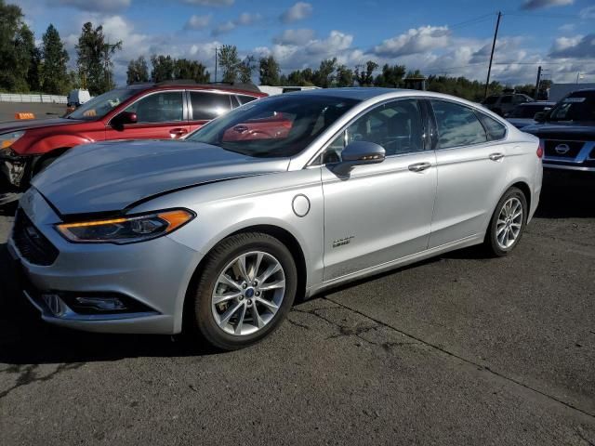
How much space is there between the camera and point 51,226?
2723 mm

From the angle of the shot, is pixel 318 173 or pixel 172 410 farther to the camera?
pixel 318 173

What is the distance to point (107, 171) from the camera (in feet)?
10.2

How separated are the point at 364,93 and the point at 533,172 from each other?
219cm

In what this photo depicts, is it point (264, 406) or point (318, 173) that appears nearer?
point (264, 406)

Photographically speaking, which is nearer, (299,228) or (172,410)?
(172,410)

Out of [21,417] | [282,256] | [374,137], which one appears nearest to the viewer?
[21,417]

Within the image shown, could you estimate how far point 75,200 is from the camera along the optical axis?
9.19 feet

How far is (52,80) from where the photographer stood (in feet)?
259

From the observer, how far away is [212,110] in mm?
7570

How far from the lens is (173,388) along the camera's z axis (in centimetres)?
268

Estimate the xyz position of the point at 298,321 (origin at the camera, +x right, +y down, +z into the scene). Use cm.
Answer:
(1, 70, 352)

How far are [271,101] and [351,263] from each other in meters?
1.64

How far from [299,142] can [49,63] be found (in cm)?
8876

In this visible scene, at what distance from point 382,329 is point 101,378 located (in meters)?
1.80

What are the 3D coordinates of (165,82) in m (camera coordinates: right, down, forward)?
(-1.99, -2.12, 7.52)

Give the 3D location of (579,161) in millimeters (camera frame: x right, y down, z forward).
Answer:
(3806, -834, 6738)

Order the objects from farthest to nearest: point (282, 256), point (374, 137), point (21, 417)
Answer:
point (374, 137)
point (282, 256)
point (21, 417)

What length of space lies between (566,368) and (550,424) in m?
0.65

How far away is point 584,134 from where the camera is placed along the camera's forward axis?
6852 millimetres

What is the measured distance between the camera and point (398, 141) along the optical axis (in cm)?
391

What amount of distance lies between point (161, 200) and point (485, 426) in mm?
2017

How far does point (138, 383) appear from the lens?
2713 millimetres
